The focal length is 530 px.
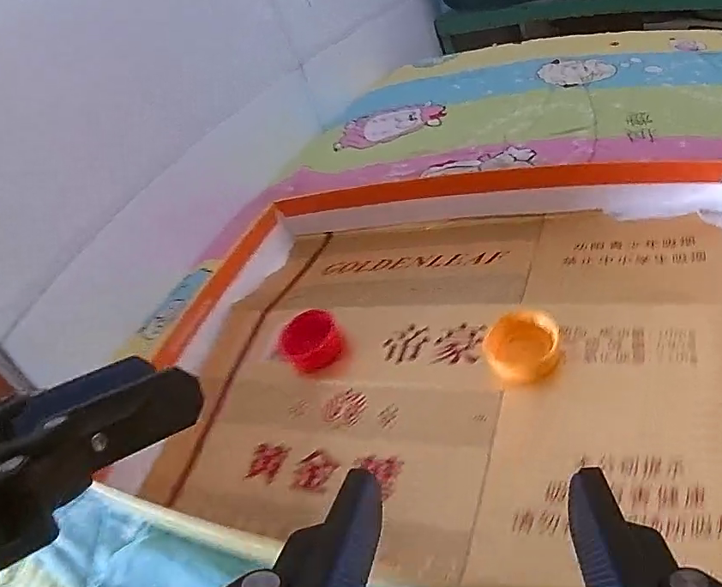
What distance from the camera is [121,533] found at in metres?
0.231

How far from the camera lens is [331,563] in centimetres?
8.4

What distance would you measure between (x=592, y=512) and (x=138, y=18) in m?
0.474

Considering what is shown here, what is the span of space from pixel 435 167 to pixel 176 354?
0.756 feet

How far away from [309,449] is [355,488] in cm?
11.9

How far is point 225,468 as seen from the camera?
0.771 ft

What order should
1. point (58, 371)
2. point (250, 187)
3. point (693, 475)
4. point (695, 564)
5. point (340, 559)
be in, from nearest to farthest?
point (340, 559) → point (695, 564) → point (693, 475) → point (58, 371) → point (250, 187)

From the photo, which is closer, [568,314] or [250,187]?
[568,314]

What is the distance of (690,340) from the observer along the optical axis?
0.607 feet

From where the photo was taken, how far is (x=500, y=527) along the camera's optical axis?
0.163 m

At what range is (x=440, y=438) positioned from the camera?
0.201 m

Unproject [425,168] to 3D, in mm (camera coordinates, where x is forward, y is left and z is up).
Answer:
(399, -47, 97)

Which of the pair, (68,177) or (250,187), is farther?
(250,187)

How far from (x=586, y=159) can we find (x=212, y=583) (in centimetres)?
34.1

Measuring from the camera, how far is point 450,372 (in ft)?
0.729

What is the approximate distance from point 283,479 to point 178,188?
0.303 metres

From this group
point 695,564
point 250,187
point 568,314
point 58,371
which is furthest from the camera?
point 250,187

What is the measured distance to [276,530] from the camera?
198 millimetres

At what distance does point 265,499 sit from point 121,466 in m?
0.091

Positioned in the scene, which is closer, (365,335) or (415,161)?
(365,335)

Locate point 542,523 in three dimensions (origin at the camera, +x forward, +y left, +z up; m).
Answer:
(0.158, -0.059, -0.078)

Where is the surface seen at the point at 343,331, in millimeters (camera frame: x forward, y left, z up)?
(270, 9, -19)

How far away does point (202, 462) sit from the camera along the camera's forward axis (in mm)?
244
